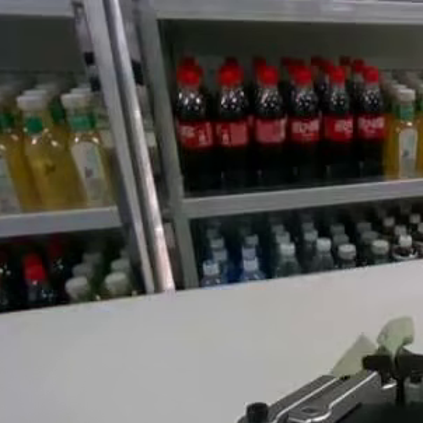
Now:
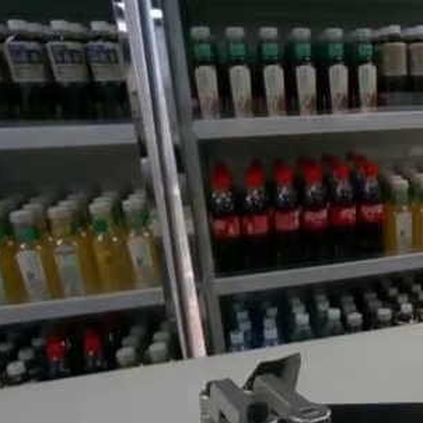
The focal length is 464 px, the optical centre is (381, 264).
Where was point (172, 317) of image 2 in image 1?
[134, 245]
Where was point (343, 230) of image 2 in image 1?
[338, 146]
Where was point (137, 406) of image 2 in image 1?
[66, 362]
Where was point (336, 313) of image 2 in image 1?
[326, 243]
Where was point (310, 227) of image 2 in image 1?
[298, 140]
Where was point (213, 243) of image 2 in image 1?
[180, 155]
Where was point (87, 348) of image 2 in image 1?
[29, 276]
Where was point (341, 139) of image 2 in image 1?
[333, 40]
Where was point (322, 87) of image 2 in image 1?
out of view
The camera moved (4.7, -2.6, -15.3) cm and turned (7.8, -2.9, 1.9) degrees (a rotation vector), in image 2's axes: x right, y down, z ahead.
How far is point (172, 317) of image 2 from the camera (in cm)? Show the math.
In image 1: (134, 245)
Lens distortion: small
With the camera's turn undone = (134, 245) rotated by (-7.8, 2.9, -1.9) degrees = (163, 316)
Disparity in x = 163 - 172 = -9 px, too small to triangulate
Depth by eye: about 96.2 cm
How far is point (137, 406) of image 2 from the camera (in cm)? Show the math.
In image 1: (66, 362)
Lens distortion: too large to triangulate
Depth by eye: about 49.4 cm
